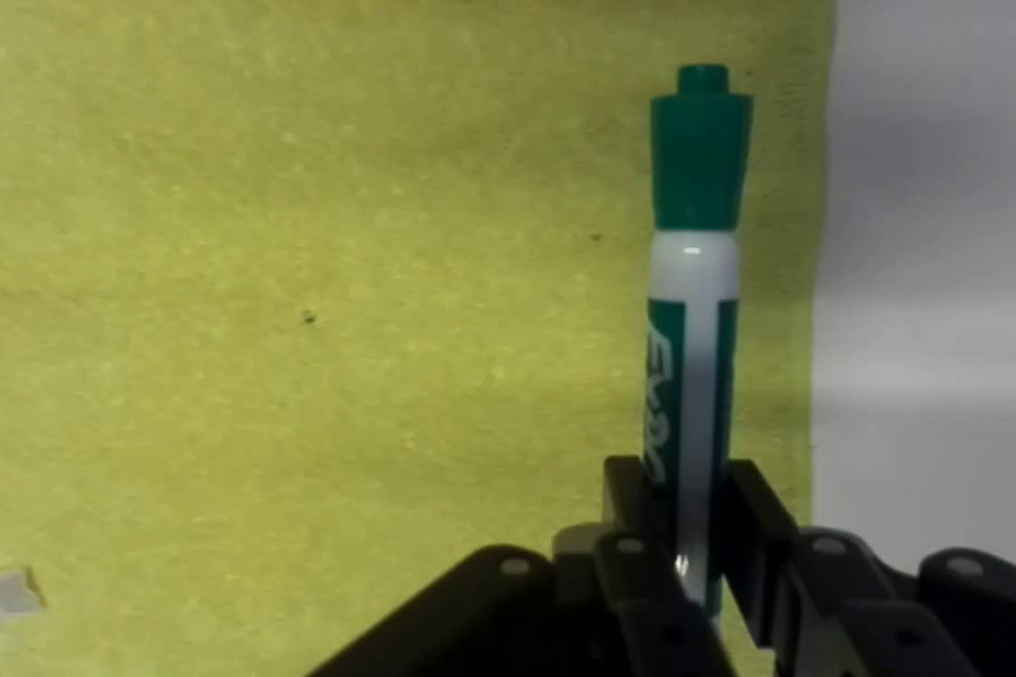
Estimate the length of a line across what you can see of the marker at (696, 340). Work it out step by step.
True size ≈ 1.6 cm
Edge pixels: (648, 339), (735, 341)
Apparent size = √((735 − 648)² + (341 − 339)²) = 87 px
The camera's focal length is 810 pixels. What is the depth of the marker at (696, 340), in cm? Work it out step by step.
Depth = focal length × true size / apparent size = 810 × 1.6 / 87 = 14.9 cm
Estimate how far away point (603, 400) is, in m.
0.246
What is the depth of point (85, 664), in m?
0.310
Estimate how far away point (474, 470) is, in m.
0.260
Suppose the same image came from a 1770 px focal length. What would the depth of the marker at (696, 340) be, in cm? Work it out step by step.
Depth = focal length × true size / apparent size = 1770 × 1.6 / 87 = 32.6 cm
